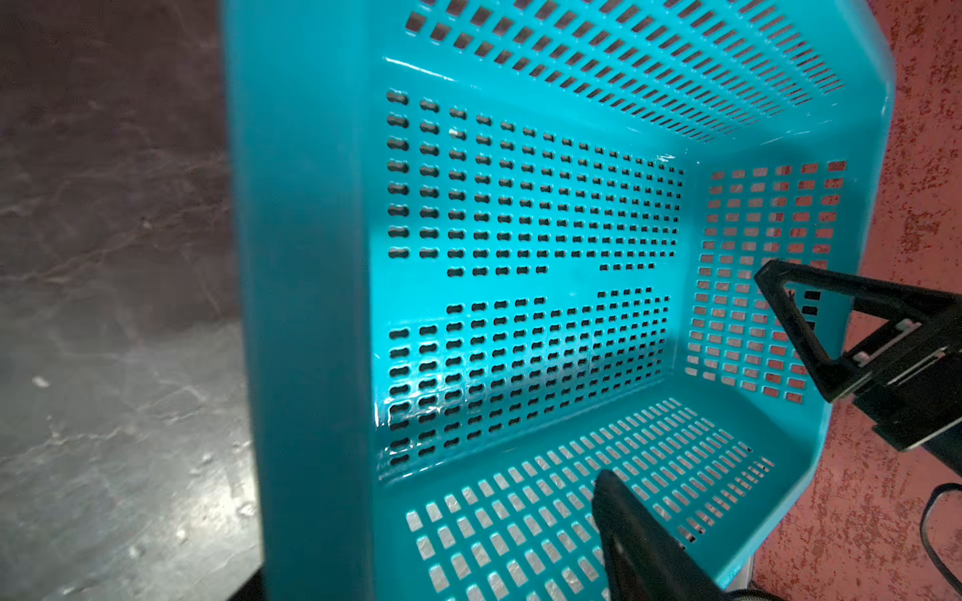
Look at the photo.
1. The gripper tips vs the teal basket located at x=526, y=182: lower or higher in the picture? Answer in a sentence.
The gripper tips are lower in the picture.
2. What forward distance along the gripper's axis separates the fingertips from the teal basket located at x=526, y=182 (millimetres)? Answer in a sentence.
In the gripper's forward direction, the gap from the tips to the teal basket located at x=526, y=182 measures 129 mm.
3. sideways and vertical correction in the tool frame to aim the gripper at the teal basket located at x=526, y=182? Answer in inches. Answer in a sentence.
The sideways and vertical offset from the gripper's axis to the teal basket located at x=526, y=182 is 1.0 in to the right and 2.3 in up.
